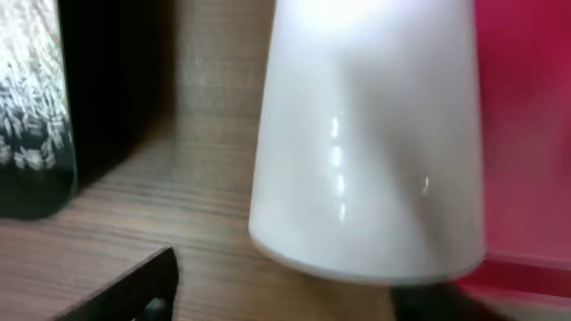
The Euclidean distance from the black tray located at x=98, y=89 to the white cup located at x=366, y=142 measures 0.11 m.
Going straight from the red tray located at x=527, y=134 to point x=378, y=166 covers 0.09 m.
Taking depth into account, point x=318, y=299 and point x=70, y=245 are 0.15 m apart.
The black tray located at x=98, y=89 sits 0.12 m from the camera.
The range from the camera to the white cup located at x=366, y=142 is 0.09 m.
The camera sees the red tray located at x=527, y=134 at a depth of 0.13 m.
